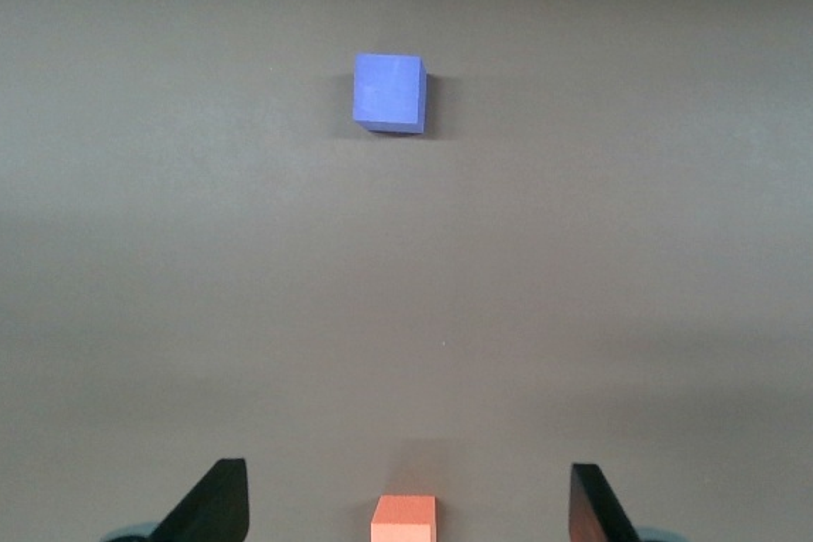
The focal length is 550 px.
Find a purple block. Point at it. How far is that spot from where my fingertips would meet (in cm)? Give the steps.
Where the fingertips would meet: pixel (413, 473), depth ≈ 16.4 cm
Purple block: pixel (388, 91), depth ≈ 49.3 cm
Ahead = object depth - fingertip depth = 49.3 - 16.4 = 32.9 cm
Right of the fingertips ≈ -4.4 cm
Down from the fingertips ≈ -22.4 cm
Straight-line distance = √(ahead² + right² + down²) = √(32.9² + (-4.4)² + (-22.4)²) = 40.0 cm
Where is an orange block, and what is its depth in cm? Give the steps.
Location: (404, 538)
Edge pixels: (370, 539), (436, 539)
Size in the image = 436 - 370 = 66 px
Physical size ≈ 6.7 cm
Distance from the camera = focal length × physical size / size in the image = 550 × 6.7 / 66 = 55.8 cm
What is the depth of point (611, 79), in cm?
54.0
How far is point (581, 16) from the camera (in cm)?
53.4
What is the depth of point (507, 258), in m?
0.564
